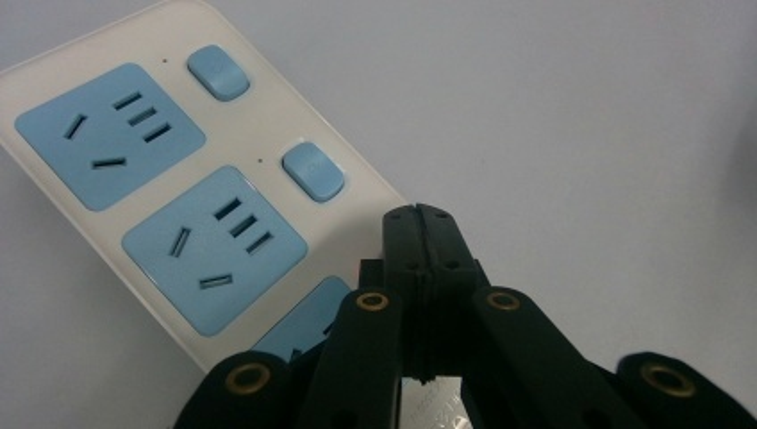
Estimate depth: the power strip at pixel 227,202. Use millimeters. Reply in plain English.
The power strip at pixel 227,202 has a depth from the camera of 104 millimeters.
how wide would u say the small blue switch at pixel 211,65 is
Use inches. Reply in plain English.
The small blue switch at pixel 211,65 measures 0.5 inches across.
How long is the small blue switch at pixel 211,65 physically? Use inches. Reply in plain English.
A ruler laid along the small blue switch at pixel 211,65 would read about 0.7 inches.
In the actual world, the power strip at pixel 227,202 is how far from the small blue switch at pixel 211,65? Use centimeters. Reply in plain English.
A string stretched from the power strip at pixel 227,202 to the small blue switch at pixel 211,65 would measure 4.4 centimeters.
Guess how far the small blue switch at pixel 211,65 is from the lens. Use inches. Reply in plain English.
Relative to the camera, the small blue switch at pixel 211,65 sits at a depth of 4.5 inches.
